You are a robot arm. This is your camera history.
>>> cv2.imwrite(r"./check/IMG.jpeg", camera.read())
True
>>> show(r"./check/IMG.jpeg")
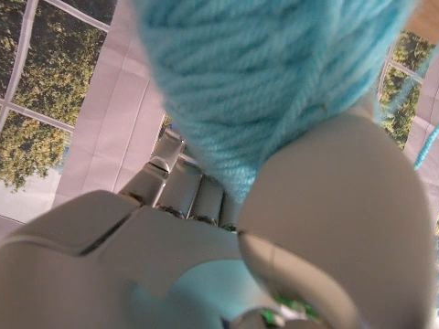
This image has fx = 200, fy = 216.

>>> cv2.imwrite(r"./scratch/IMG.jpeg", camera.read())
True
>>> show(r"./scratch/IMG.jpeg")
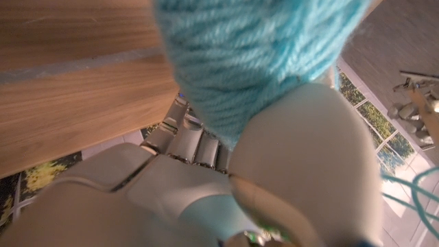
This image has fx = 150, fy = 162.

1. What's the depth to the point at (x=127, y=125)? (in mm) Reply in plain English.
I'd estimate 434 millimeters.
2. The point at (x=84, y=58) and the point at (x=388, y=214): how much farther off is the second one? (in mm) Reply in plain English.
Looks like 327 millimeters.
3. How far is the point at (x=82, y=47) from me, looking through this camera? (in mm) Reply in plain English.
It's about 230 millimeters away.
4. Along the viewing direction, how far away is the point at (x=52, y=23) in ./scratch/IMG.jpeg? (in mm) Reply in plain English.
193 millimeters or so.
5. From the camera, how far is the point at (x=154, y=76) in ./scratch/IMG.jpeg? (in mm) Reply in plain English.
I'd estimate 344 millimeters.
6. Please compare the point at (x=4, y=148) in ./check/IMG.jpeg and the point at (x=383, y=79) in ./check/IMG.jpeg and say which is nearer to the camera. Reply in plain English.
Going with the point at (x=4, y=148) in ./check/IMG.jpeg.
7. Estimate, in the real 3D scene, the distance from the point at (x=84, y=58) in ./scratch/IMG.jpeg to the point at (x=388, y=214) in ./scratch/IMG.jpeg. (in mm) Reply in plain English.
Around 989 millimeters, point to point.
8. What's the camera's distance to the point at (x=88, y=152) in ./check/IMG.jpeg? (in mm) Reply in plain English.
Close to 427 millimeters.
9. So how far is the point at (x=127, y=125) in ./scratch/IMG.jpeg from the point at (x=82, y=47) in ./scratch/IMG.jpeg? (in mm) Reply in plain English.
About 237 millimeters, straight-line.
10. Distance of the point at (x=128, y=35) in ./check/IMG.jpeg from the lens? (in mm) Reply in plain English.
Looks like 429 millimeters.
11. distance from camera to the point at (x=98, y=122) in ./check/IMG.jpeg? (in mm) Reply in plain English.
425 millimeters or so.
